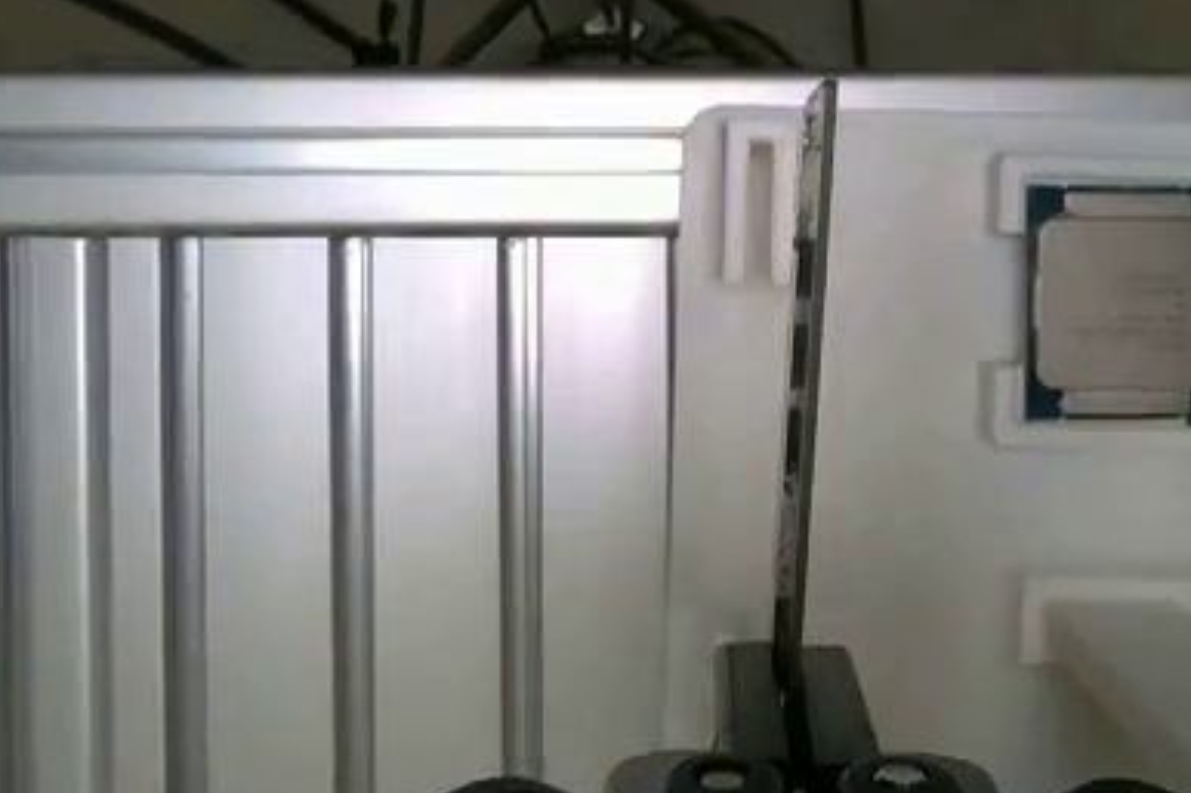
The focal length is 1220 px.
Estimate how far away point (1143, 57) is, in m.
1.13
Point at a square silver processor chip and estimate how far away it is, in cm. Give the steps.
Location: (1124, 288)
Opposite edges: (1127, 189), (1127, 418)
Apparent size = 418 - 189 = 229 px
Real size ~ 5.0 cm
Distance = focal length * real size / apparent size = 1220 * 5.0 / 229 = 26.6 cm
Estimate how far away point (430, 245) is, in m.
0.28
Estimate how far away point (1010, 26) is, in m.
1.12
